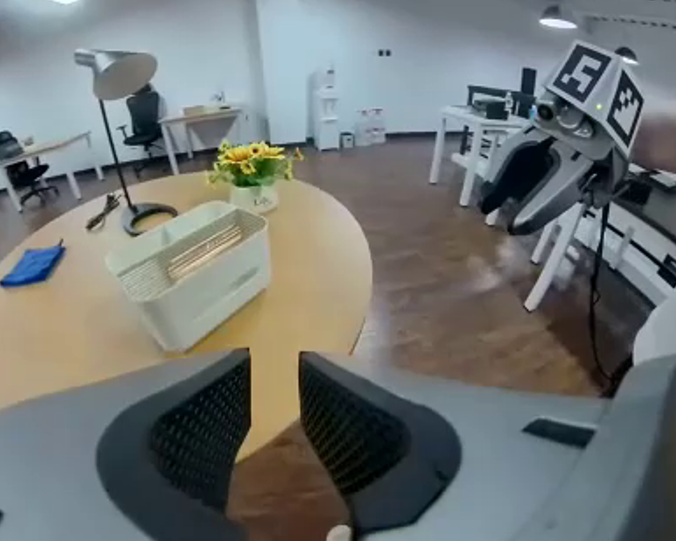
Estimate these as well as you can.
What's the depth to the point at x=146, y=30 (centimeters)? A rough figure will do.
About 224 cm
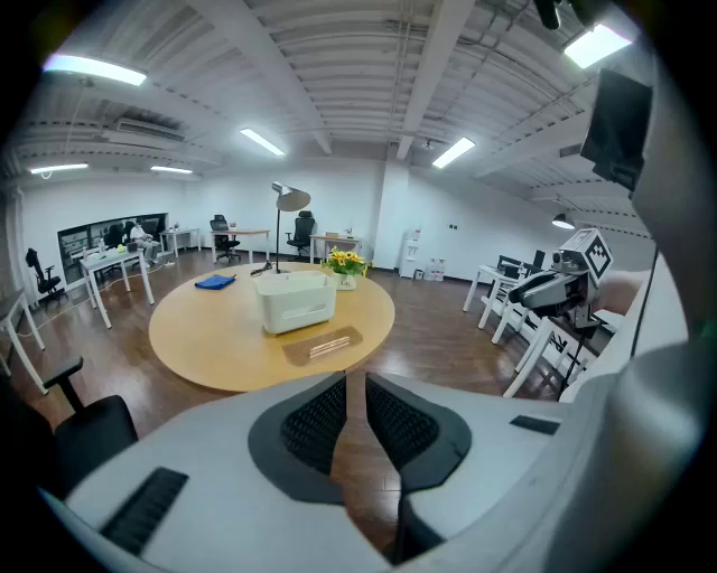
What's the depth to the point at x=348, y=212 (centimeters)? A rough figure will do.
About 430 cm
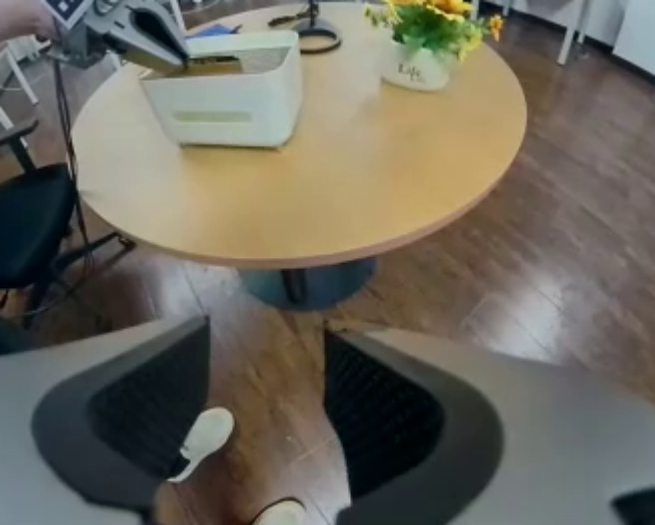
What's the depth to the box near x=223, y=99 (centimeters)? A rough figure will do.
About 31 cm
